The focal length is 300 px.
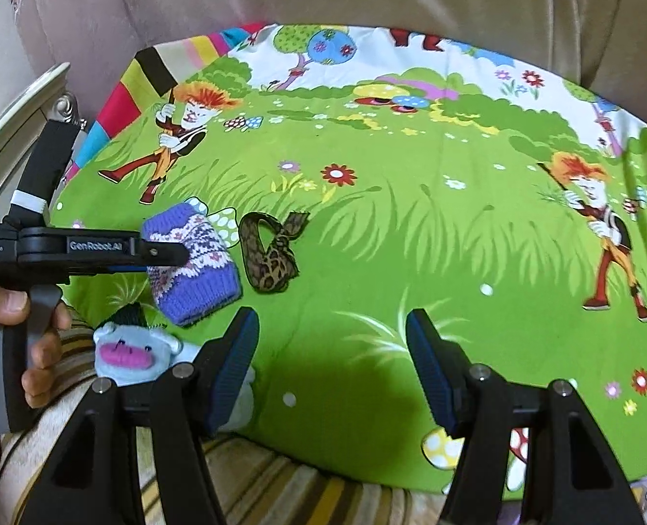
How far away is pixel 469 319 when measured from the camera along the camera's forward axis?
0.700ft

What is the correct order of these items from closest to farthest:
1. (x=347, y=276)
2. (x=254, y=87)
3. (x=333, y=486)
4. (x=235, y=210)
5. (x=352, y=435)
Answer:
(x=333, y=486) → (x=352, y=435) → (x=347, y=276) → (x=235, y=210) → (x=254, y=87)

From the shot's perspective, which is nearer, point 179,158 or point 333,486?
point 333,486

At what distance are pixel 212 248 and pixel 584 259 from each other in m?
0.363

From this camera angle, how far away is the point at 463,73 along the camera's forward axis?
410mm

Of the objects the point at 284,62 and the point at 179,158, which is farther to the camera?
the point at 284,62

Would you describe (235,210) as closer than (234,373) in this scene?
No

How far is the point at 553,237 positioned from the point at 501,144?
0.156m

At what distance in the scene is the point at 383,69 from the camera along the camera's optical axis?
17.99 inches

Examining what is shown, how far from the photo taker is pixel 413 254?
0.251m

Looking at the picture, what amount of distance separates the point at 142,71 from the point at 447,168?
0.470 m

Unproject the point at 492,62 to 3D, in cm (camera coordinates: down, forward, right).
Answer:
(-35.5, 38.6, 30.7)

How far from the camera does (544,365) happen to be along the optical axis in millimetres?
182

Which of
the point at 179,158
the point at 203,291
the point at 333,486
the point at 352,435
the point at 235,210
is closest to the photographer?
the point at 333,486

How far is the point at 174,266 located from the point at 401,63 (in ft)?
1.650

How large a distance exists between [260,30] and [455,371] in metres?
0.679

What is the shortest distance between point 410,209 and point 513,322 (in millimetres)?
144

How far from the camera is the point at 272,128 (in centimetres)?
37.4

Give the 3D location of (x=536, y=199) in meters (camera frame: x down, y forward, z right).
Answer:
(-0.065, 0.269, 0.240)

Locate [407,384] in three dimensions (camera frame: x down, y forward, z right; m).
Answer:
(0.088, 0.195, 0.058)

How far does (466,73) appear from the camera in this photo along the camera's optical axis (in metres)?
0.407

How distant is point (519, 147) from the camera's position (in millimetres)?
320

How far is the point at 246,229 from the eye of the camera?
265 millimetres
